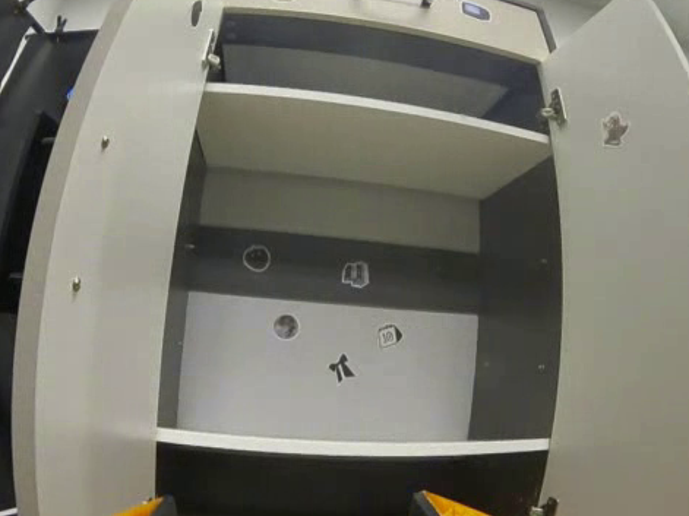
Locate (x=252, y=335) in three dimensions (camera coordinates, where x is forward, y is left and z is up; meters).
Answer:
(0.663, 0.134, -0.128)

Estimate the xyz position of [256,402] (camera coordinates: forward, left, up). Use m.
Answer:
(0.648, 0.128, -0.241)

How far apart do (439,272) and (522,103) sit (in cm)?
32.7

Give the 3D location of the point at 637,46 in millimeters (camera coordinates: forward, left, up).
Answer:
(372, -310, 261)

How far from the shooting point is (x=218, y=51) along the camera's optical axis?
587 mm

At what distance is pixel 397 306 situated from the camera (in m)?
0.710

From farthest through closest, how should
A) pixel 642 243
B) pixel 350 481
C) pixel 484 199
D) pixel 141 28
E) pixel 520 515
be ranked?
1. pixel 484 199
2. pixel 350 481
3. pixel 520 515
4. pixel 642 243
5. pixel 141 28

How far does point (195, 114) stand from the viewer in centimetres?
47.1

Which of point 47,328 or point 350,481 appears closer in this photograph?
point 47,328

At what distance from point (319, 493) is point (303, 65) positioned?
739 millimetres

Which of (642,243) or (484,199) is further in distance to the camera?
(484,199)

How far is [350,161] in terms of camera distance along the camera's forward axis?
0.666 meters

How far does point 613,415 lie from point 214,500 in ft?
1.835

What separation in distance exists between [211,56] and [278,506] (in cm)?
70.9

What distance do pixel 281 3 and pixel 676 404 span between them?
675mm

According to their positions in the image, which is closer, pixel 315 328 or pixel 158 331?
pixel 158 331

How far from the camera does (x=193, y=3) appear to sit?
377 mm

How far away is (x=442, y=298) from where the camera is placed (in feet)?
2.379

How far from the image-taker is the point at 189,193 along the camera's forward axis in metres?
0.567

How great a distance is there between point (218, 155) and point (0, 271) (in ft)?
1.629

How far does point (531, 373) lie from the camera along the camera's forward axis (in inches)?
21.29

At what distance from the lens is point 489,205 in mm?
730

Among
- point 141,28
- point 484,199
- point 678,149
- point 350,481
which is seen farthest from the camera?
point 484,199
